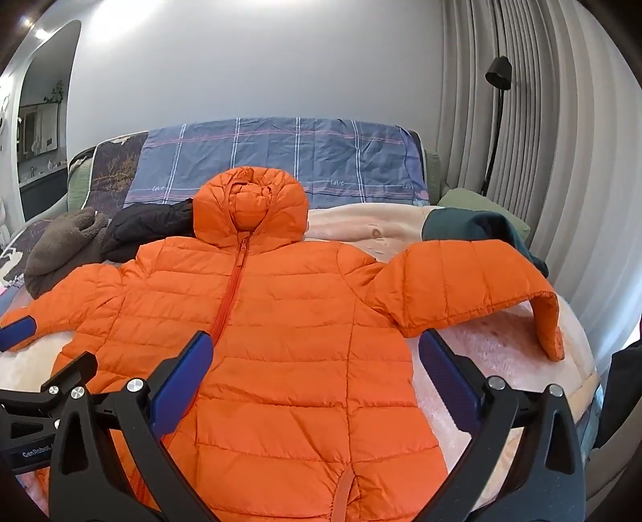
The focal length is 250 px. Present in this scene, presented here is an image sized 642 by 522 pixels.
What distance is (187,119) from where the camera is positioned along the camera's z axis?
1.073 meters

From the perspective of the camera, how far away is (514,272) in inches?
9.25

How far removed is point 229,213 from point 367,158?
923 millimetres

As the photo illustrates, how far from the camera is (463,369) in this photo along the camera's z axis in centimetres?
7.3

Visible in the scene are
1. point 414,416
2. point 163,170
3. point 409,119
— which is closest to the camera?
point 414,416

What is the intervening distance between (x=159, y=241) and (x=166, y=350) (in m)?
0.261

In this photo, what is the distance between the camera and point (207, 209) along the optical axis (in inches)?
16.52

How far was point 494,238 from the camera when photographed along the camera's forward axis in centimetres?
34.8

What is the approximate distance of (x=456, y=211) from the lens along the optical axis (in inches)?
15.87

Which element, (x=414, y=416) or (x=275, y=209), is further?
(x=275, y=209)

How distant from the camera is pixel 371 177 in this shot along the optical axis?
1.124 m

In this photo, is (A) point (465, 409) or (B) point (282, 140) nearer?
(A) point (465, 409)

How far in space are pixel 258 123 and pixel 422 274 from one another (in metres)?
1.149

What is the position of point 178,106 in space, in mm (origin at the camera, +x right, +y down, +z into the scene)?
(-789, -870, 1035)

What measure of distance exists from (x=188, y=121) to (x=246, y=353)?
136.6cm

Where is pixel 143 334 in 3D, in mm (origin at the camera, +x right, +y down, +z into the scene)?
(-209, 89, 234)

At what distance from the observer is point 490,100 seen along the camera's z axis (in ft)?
2.969

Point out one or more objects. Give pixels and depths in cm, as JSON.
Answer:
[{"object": "pink fleece blanket", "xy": [502, 345], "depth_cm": 25.0}, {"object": "dark green garment", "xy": [482, 229], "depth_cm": 33.8}]
